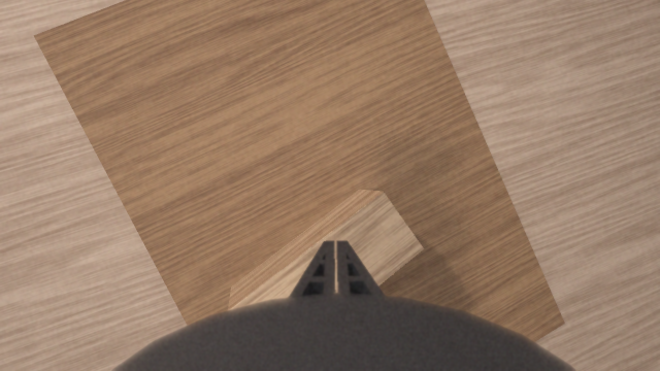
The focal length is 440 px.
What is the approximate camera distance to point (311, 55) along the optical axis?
34.2 centimetres

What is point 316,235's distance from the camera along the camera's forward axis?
0.987 ft

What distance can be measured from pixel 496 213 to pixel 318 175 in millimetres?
157

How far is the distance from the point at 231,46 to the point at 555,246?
320mm

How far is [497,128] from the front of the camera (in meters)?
0.375

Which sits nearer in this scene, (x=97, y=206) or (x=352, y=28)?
(x=97, y=206)

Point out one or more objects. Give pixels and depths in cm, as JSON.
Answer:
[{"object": "block", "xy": [343, 222], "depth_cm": 28.4}]

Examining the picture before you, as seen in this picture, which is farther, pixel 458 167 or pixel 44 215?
pixel 458 167

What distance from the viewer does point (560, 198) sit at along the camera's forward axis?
0.387 m

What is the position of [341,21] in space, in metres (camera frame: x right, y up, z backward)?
(0.009, 0.129, -0.346)

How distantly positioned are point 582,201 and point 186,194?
33.8 centimetres

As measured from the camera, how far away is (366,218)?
28.6 centimetres

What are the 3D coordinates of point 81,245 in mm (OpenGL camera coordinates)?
(-177, -43, -315)

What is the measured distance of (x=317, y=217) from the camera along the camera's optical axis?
34.4 centimetres

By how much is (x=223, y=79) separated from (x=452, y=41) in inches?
7.47

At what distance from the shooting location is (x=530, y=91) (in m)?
0.380

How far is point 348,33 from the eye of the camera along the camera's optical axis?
34.7 cm
